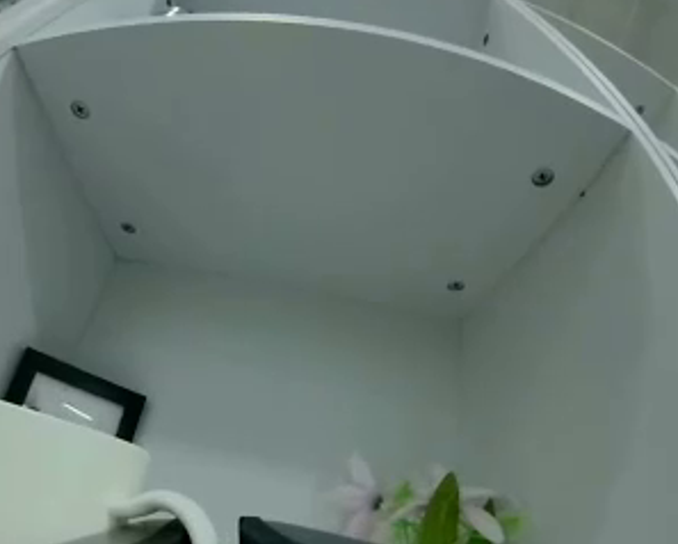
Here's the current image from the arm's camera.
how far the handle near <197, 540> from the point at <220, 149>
Close to 9.2 inches.
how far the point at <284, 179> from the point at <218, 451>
Close to 8.7 inches.
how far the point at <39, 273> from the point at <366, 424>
Close to 12.1 inches.
